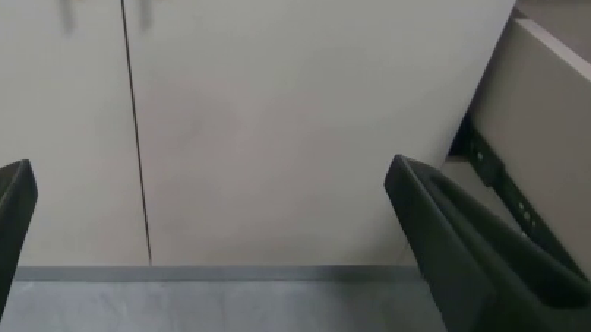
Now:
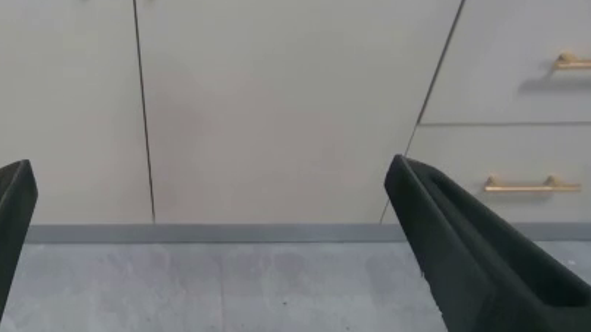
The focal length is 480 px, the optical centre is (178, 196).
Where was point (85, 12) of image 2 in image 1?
[70, 45]
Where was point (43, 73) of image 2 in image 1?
[24, 111]
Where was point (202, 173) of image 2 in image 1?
[204, 214]
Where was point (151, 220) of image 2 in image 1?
[147, 259]
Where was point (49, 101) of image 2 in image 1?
[31, 140]
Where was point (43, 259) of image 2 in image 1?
[30, 299]
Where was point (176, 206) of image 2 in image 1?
[175, 248]
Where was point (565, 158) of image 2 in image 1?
out of view
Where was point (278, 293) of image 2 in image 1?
out of view
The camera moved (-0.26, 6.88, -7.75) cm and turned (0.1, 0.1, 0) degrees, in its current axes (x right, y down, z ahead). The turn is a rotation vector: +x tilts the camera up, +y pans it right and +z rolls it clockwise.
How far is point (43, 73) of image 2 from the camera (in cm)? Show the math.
Same point in image 1: (24, 111)
Lens distortion: small
Without the rotation = (24, 111) rotated by (-0.1, -0.1, 0) degrees = (23, 112)
Shift in y = 112 - 73 = 39 px
Pixels from centre = 112 - 196 = -84 px
Depth = (focal length * move down - pixels from centre * move ahead) / shift = (480 * 6.88 - (-84) * (-7.75)) / 39 = (3302.4 - 651) / 39 = 2651.4 / 39 = 68.0 cm
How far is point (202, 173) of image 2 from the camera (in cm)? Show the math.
Same point in image 1: (204, 214)
Lens distortion: small
Without the rotation = (204, 214) rotated by (-0.1, -0.1, 0) degrees = (203, 215)
Shift in y = 215 - 173 = 42 px
Pixels from centre = 215 - 196 = 19 px
Depth = (focal length * move down - pixels from centre * move ahead) / shift = (480 * 6.88 - 19 * (-7.75)) / 42 = (3302.4 - (-147.25)) / 42 = 3449.65 / 42 = 82.1 cm
